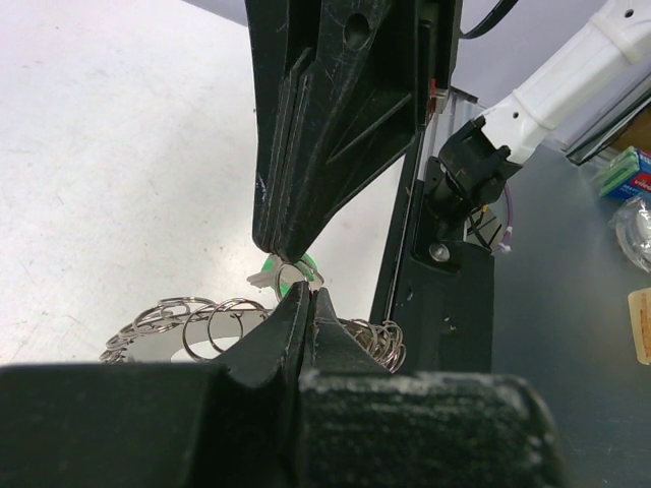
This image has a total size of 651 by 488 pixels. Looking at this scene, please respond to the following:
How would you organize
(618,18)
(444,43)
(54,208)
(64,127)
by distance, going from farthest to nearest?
(64,127) > (54,208) > (618,18) > (444,43)

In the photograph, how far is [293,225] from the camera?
0.461ft

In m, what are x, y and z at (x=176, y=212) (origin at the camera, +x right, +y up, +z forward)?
(-0.175, 0.042, 0.476)

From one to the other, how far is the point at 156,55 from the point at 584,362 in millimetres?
746

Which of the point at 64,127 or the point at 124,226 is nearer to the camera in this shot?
the point at 124,226

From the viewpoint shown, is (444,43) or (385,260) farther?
(385,260)

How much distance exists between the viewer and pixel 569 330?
0.540 metres

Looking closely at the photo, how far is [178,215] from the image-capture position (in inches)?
18.69

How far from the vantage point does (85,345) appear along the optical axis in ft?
1.244

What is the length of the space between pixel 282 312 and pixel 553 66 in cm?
44.3

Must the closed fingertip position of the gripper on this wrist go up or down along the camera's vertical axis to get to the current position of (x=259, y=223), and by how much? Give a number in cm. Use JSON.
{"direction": "up", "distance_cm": 2.6}

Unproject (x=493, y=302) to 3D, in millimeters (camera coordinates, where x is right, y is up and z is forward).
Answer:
(227, -72, 531)

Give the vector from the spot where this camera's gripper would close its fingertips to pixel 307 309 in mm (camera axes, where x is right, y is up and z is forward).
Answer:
(0, -1, -33)

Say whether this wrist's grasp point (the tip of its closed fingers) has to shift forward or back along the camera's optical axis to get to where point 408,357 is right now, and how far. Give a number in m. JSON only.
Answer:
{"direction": "forward", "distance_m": 0.310}

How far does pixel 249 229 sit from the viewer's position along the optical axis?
492 mm

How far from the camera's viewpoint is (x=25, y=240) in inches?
16.25

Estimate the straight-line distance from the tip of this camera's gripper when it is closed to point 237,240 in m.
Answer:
0.344

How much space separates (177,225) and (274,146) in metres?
0.366

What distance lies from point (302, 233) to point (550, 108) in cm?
39.2

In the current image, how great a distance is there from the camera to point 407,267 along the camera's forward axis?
1.720 ft

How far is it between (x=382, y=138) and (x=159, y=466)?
0.151 m

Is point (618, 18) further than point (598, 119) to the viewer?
No

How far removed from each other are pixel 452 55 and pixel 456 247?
42.7cm

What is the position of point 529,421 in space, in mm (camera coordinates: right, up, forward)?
(16, -14, 31)

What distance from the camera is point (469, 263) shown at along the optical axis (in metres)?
0.549

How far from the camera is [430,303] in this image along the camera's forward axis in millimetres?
504

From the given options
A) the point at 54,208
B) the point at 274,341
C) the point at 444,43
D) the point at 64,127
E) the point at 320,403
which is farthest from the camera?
the point at 64,127
